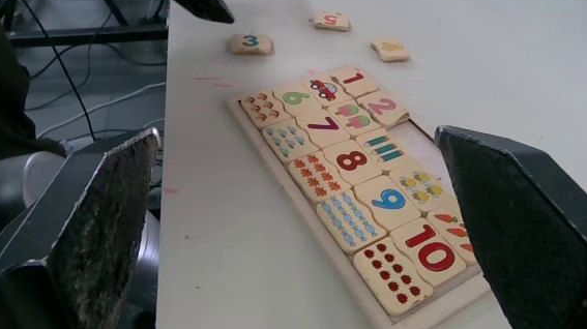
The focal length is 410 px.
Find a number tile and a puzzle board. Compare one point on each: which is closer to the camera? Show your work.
Number tile: pixel (345, 217), depth: about 23.6 cm
Puzzle board: pixel (358, 168), depth: about 26.6 cm
Comparison: 23.6 < 26.6
Closer to the camera: number tile
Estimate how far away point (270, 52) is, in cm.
37.8
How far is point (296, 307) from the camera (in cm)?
20.0
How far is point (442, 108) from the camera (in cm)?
32.1
